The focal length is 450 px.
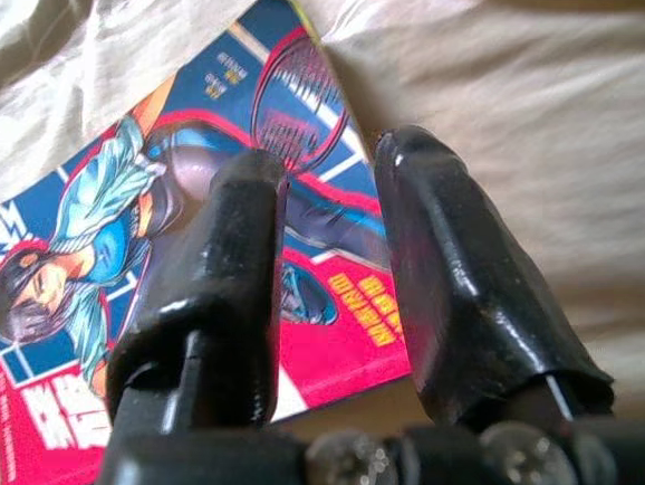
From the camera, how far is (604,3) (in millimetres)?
140

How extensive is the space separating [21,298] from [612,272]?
25.2 cm

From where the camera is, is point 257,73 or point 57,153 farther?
point 57,153

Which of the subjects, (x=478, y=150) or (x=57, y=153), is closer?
(x=478, y=150)

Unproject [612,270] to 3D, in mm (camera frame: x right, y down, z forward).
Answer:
(85, 8, 129)

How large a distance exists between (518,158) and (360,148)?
54mm

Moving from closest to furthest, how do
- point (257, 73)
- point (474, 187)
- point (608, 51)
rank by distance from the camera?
1. point (474, 187)
2. point (608, 51)
3. point (257, 73)

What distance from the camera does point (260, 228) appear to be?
0.217ft

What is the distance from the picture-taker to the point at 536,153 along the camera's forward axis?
142mm

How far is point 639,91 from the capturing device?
13.3 cm

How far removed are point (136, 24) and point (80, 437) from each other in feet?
0.701

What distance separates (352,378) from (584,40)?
0.134 metres

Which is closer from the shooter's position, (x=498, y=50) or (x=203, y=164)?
(x=498, y=50)

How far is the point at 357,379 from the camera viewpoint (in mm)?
144

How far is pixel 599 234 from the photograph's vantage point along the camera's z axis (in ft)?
0.429

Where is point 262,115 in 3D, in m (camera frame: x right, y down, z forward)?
(-0.024, -0.050, 0.174)

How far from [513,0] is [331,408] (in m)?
0.155

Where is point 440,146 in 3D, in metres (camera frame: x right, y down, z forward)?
(0.025, -0.020, 0.094)

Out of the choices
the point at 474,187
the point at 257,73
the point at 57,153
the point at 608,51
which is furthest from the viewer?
the point at 57,153

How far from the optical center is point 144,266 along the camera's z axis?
206 mm

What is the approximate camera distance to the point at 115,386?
0.229ft

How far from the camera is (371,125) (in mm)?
171
